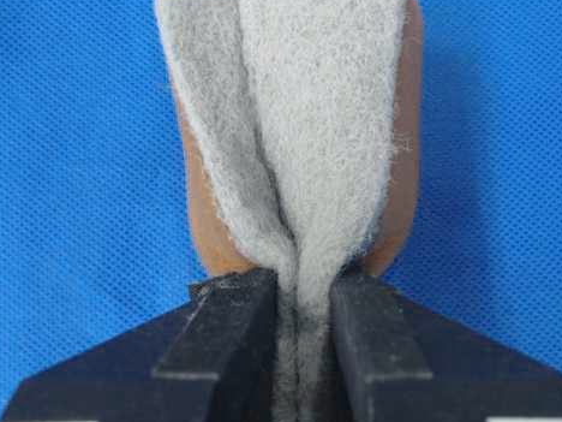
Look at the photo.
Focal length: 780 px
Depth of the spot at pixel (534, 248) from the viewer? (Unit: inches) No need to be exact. The spot at pixel (534, 248) is at a depth of 7 in.
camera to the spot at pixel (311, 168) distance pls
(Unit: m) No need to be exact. From the lens, the spot at pixel (311, 168) is about 0.15 m away.
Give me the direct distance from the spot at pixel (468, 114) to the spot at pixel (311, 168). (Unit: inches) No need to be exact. The distance separating the spot at pixel (468, 114) and the spot at pixel (311, 168) is roughly 2 in.
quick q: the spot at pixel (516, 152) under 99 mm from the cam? No
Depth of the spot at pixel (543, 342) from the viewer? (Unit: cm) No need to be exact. The spot at pixel (543, 342) lies at roughly 18 cm from the camera.
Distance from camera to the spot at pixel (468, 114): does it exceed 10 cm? Yes
